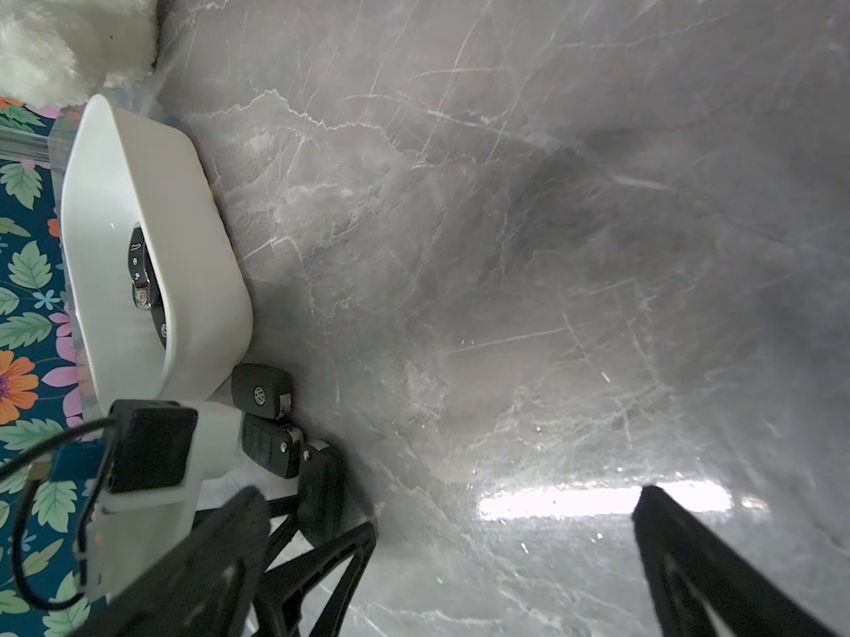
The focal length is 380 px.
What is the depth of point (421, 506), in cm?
21.5
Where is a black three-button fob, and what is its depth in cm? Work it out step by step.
Position in the image: (272, 442)
Edges: (265, 468), (276, 422)
Span in the image = sqrt((276 - 265)^2 + (468 - 422)^2) = 47 px
Actual span ≈ 3.4 cm
Depth = focal length * actual span / span in the image = 380 * 3.4 / 47 = 27.5 cm
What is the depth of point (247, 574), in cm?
9.6
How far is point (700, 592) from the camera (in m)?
0.071
